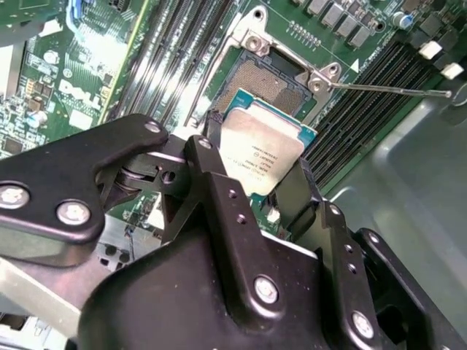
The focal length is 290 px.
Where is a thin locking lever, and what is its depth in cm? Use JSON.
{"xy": [394, 90], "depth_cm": 13.2}
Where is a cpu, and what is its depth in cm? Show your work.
Position in the image: (259, 146)
Edges: (220, 127), (290, 167)
Apparent size = sqrt((290 - 220)^2 + (167 - 127)^2) = 81 px
Real size ≈ 4.3 cm
Distance from the camera = focal length * real size / apparent size = 290 * 4.3 / 81 = 15.4 cm
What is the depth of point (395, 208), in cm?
17.4
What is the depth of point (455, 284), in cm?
12.9
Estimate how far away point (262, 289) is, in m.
0.062
